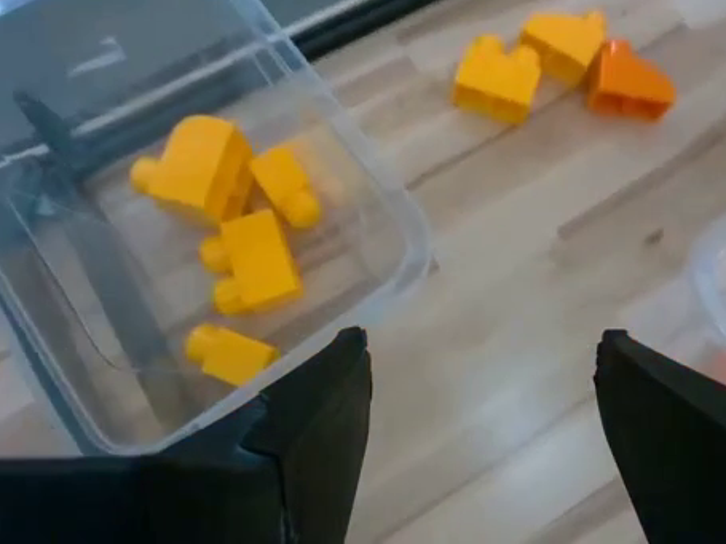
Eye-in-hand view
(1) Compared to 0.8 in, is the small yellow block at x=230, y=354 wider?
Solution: Yep
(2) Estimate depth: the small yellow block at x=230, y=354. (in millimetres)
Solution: 345 mm
